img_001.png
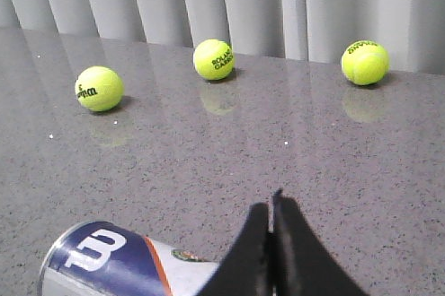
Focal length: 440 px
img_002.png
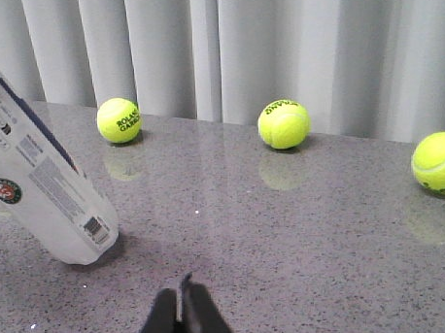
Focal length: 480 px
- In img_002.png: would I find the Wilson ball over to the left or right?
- left
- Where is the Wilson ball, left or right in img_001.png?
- right
